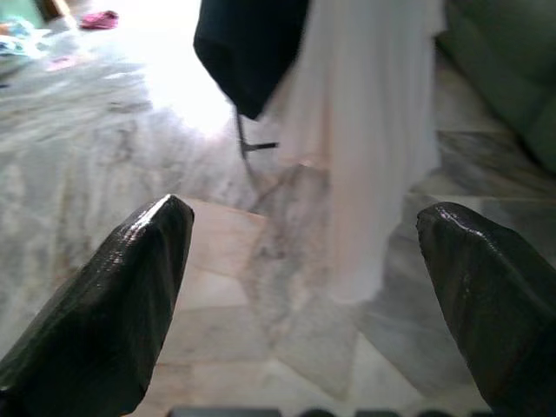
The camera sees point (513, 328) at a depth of 6.4 centimetres.
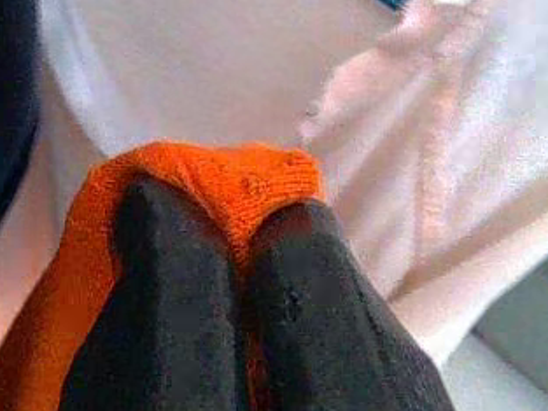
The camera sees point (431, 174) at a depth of 25.5 centimetres.
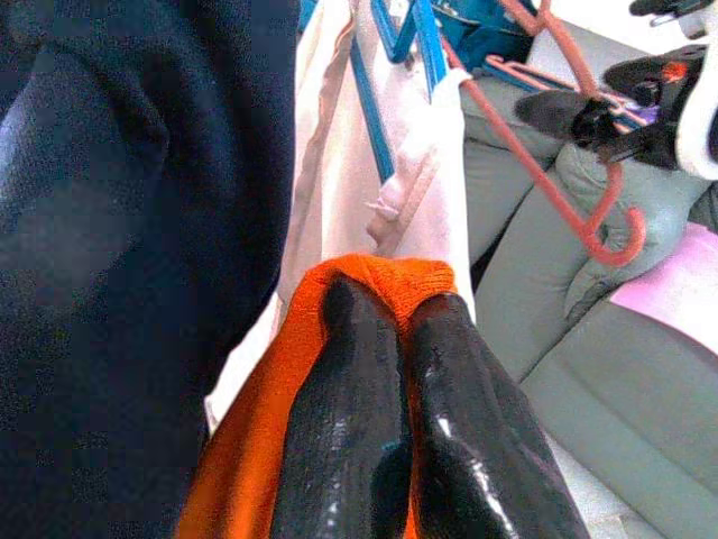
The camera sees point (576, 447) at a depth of 90.8 centimetres.
